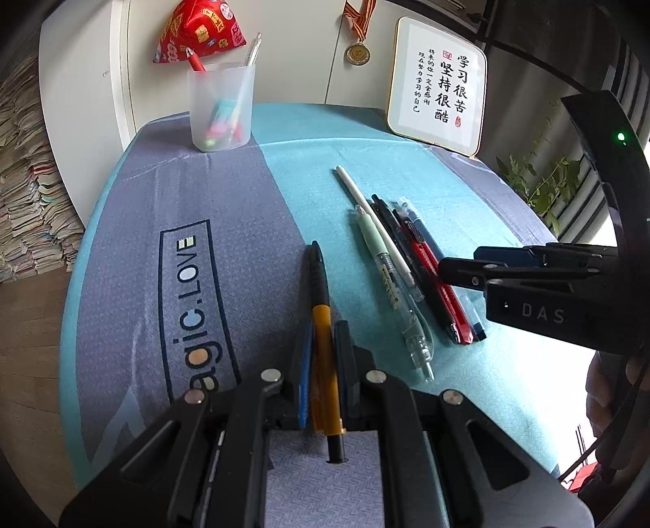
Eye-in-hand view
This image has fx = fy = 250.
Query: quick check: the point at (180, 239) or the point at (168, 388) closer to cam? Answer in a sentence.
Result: The nearer to the camera, of the point at (180, 239) and the point at (168, 388), is the point at (168, 388).
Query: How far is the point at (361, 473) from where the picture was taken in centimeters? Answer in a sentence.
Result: From the lens, the point at (361, 473) is about 8.5 cm away.
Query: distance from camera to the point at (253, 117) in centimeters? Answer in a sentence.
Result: The depth at the point at (253, 117) is 31.2 cm.
